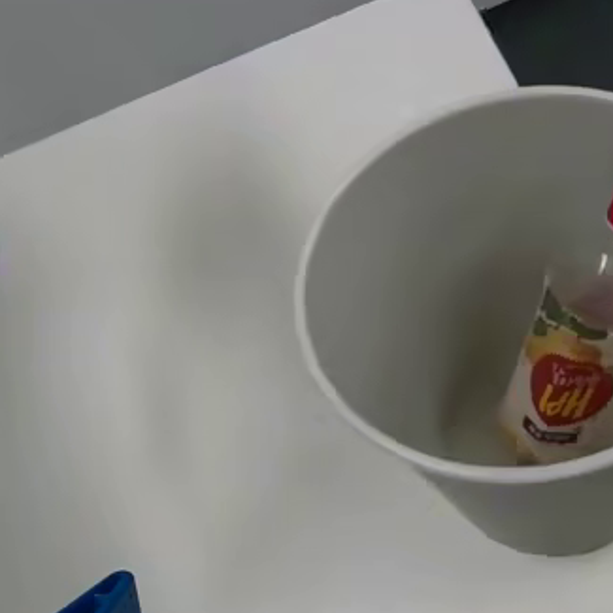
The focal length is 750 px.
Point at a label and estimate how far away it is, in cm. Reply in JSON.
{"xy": [563, 372], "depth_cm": 40.8}
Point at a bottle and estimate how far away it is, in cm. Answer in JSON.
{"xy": [591, 317], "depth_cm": 38.4}
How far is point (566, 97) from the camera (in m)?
0.37
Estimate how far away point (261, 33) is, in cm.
172.9
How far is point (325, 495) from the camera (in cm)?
55.5
